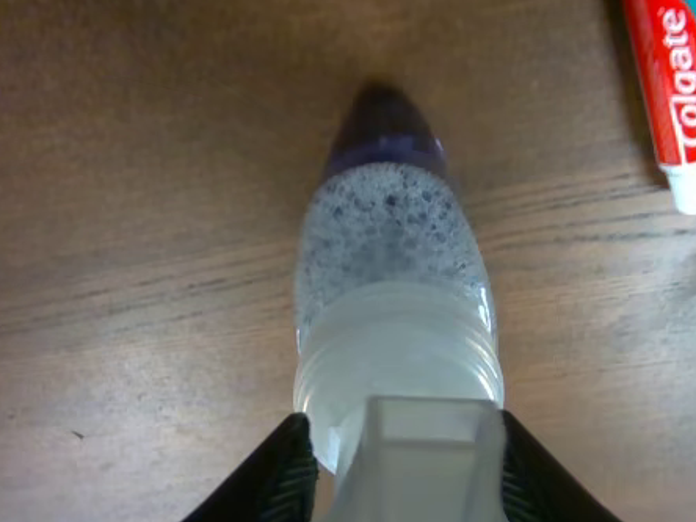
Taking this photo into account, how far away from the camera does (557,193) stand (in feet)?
0.666

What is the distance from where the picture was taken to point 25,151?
0.215 meters

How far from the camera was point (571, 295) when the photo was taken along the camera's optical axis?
0.732ft

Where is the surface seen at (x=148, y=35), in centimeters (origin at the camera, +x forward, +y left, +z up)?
(19.1, 7.1, 8.1)

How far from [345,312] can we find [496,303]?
0.133 meters

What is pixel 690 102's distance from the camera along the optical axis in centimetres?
16.3

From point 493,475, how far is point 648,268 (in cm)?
17.8

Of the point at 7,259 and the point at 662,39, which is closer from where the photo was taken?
the point at 662,39

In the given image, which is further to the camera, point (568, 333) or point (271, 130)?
point (568, 333)

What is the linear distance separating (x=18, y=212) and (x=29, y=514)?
0.195m

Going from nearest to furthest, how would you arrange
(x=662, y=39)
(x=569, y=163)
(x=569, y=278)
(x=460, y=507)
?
(x=460, y=507)
(x=662, y=39)
(x=569, y=163)
(x=569, y=278)

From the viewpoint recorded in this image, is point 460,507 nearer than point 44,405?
Yes

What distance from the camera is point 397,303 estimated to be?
11.1 cm

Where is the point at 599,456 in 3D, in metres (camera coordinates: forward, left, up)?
(0.266, -0.138, -0.108)

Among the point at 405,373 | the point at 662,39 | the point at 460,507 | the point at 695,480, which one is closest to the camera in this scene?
the point at 460,507

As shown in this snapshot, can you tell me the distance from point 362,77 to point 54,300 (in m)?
0.172

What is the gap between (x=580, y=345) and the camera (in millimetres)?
235

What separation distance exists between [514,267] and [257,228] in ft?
0.371

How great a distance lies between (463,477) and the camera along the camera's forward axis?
3.01 inches

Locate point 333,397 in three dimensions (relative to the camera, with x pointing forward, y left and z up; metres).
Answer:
(0.103, 0.003, -0.027)

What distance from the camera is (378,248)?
120 millimetres

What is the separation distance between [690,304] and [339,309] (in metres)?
0.192

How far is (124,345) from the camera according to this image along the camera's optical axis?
255mm
